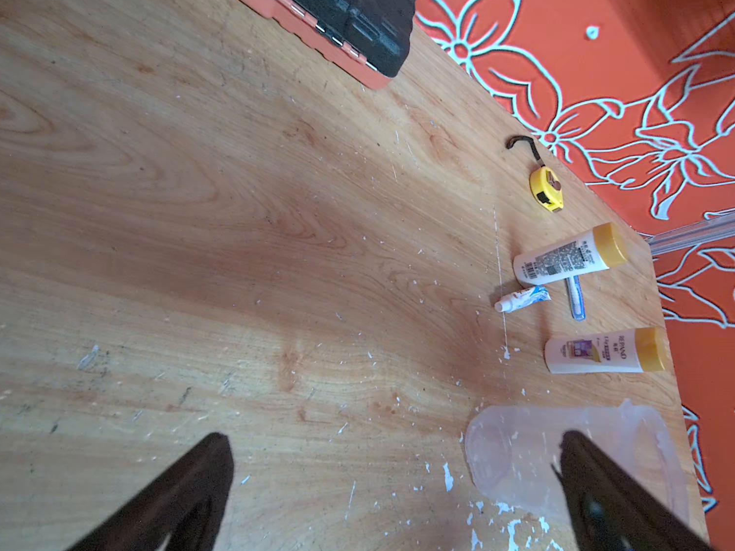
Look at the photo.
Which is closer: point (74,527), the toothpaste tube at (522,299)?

point (74,527)

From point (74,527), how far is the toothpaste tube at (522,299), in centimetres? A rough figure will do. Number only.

38

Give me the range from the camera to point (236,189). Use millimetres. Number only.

244

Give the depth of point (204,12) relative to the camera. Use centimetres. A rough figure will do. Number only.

26

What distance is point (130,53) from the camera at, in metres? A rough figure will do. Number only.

0.23

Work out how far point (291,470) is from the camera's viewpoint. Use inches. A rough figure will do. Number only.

9

